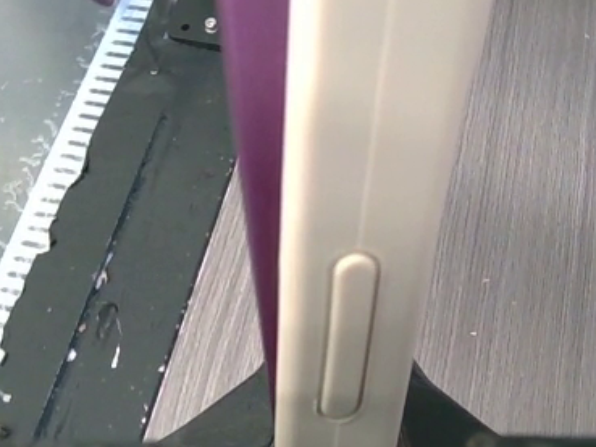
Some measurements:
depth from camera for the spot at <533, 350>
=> 0.351 meters
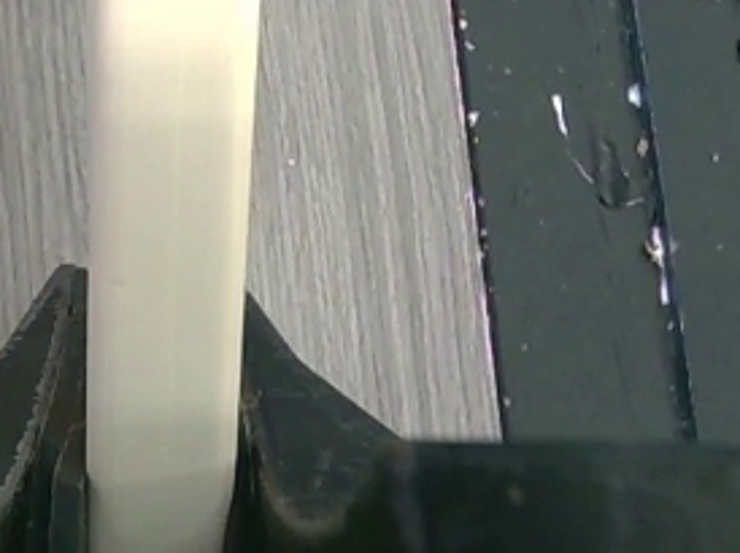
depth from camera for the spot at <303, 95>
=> 0.329 meters
